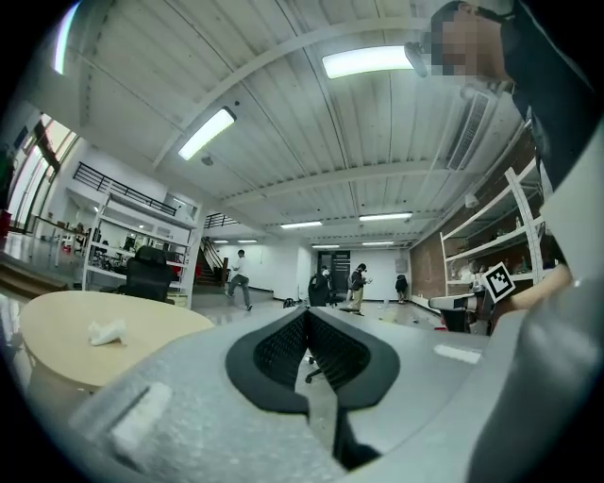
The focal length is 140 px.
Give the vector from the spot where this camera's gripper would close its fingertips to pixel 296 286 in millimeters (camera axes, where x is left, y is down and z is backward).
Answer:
(267, 1748, -5077)

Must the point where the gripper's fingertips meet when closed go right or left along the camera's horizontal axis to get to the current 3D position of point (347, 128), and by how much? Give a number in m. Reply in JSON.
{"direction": "right", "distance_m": 0.564}

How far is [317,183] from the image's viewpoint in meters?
2.430

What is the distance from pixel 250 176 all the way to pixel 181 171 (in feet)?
5.212

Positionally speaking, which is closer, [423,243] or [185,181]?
[185,181]

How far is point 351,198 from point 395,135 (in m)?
1.763

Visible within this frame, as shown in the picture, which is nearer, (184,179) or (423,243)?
(184,179)

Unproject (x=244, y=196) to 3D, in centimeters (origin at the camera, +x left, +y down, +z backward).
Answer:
(138.9, -98.7, -316.6)

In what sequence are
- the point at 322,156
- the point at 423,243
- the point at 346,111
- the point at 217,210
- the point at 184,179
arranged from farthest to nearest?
the point at 423,243 > the point at 217,210 > the point at 184,179 > the point at 322,156 > the point at 346,111

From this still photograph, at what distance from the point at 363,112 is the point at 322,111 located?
493 millimetres

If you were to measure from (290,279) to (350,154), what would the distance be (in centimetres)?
459.3

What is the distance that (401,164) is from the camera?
1880 millimetres

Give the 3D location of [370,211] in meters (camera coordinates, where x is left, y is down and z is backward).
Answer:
(-1.837, -0.734, -3.695)

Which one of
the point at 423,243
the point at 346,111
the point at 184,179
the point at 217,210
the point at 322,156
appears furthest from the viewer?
the point at 423,243

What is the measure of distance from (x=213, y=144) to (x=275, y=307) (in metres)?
4.528

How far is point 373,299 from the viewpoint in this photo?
556.2 cm

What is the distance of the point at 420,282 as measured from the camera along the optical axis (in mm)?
4512

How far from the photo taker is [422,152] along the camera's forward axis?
159.9cm

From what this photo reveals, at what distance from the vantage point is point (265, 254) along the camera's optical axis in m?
5.811

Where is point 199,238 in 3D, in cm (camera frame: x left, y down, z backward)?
(241.9, -0.3, -289.6)

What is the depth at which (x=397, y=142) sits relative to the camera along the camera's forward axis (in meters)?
1.580

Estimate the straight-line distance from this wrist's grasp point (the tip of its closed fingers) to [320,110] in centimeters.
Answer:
200.2

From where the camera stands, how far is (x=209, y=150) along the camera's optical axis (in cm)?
191.8

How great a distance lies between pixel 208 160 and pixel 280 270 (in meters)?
4.528

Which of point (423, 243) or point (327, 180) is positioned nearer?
point (327, 180)

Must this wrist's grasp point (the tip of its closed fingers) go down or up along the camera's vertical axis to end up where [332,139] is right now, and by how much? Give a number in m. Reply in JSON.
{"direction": "up", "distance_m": 1.438}

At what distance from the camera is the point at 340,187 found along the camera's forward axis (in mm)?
2801
